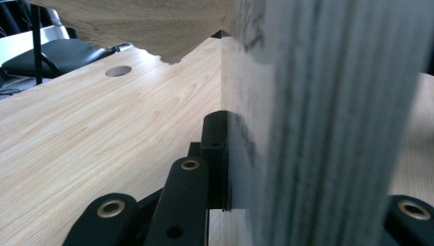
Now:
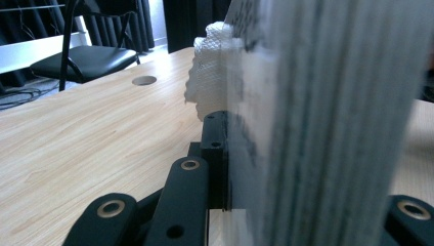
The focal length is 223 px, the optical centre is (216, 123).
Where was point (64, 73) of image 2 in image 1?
[40, 70]
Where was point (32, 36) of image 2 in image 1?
[3, 33]
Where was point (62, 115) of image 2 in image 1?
[29, 115]
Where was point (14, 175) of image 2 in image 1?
out of view
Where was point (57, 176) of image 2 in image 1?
[21, 182]
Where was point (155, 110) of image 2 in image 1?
[129, 101]
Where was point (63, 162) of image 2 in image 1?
[29, 165]
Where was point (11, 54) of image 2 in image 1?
out of view
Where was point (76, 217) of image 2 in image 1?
[41, 225]
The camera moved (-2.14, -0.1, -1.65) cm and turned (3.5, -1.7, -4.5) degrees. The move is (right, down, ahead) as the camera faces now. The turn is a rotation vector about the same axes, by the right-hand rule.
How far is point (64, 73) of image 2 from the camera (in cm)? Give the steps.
Match in image 1: (40, 70)
Lens distortion: small
Without the rotation = (40, 70) rotated by (-3.5, 1.7, 4.5) degrees = (57, 72)
Parallax in x = 57 - 64 = -7 px, too small to triangulate
Depth ~ 88.5 cm
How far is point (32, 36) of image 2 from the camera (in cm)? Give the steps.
Match in image 1: (3, 33)
Lens distortion: small
Without the rotation = (3, 33) rotated by (-3.5, 1.7, 4.5) degrees = (27, 35)
Parallax in x = 27 - 32 = -5 px, too small to triangulate
Depth ~ 159.0 cm
